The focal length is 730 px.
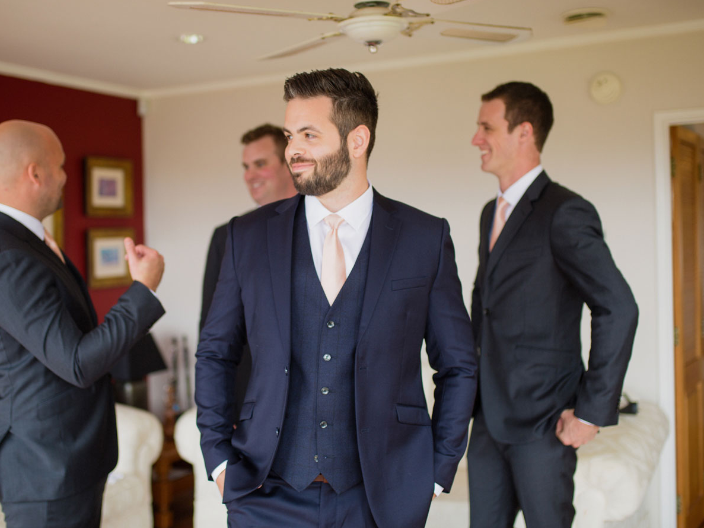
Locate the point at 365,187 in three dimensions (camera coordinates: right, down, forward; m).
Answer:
(0.03, -0.19, 1.81)

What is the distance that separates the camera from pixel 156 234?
5.57m

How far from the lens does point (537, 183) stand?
242 centimetres

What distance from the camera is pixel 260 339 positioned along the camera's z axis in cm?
170

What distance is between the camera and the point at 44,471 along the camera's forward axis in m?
1.97

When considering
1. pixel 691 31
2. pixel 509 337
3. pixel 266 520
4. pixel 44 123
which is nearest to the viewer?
pixel 266 520

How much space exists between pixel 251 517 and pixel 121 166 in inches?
164

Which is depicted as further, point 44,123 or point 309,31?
point 44,123

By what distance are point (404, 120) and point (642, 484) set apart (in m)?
2.49

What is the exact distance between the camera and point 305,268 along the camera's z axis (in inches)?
67.3

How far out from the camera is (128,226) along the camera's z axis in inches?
214

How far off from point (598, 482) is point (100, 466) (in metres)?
2.14

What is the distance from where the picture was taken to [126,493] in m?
3.67

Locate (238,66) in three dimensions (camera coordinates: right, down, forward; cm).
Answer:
(-73, -127, 467)

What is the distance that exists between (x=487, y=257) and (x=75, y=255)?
134 inches

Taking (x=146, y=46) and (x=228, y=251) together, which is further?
(x=146, y=46)

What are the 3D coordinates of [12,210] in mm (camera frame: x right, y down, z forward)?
(-980, -155, 2065)

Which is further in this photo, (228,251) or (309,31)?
(309,31)

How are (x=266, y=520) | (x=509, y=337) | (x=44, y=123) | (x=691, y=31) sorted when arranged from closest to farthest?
(x=266, y=520) < (x=509, y=337) < (x=691, y=31) < (x=44, y=123)

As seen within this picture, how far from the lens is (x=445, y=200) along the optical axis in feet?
14.6

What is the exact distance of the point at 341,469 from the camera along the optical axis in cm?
164

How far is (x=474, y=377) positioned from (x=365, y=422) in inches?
12.0

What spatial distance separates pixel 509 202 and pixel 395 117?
7.33 ft
